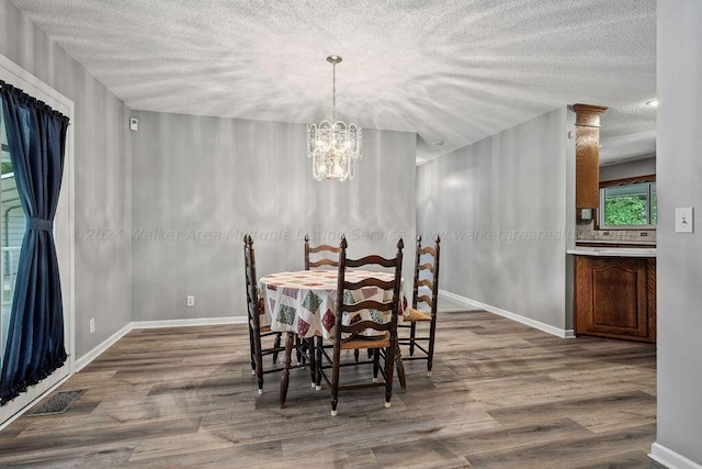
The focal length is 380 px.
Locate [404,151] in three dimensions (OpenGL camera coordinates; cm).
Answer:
(72, 113, -516)

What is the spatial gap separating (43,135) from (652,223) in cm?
753

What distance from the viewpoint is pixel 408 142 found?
517 cm

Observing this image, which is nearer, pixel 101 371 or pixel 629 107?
pixel 101 371

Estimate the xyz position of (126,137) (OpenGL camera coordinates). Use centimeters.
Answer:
(-246, 106, -419)

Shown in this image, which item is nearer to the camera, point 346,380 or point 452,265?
point 346,380

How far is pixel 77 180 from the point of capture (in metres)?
3.03

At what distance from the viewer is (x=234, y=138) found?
4605 mm

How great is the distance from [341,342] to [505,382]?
1.36 metres

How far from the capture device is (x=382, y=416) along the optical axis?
90.9 inches

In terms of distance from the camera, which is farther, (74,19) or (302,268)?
(302,268)

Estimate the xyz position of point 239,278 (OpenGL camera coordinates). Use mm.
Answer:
(-1353, -533, -4645)

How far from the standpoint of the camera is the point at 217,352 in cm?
353

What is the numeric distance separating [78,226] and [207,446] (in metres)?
2.15

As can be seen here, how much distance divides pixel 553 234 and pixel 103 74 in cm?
474

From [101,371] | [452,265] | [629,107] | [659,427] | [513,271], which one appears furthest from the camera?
[452,265]

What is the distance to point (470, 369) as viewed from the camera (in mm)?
3102

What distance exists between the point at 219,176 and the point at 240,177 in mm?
239

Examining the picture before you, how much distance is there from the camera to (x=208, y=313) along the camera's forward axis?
457cm

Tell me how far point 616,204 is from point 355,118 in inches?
196

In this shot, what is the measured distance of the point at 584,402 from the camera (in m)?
2.52

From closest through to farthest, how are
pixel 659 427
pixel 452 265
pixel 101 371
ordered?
pixel 659 427 < pixel 101 371 < pixel 452 265

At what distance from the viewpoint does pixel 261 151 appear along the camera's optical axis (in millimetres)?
4688
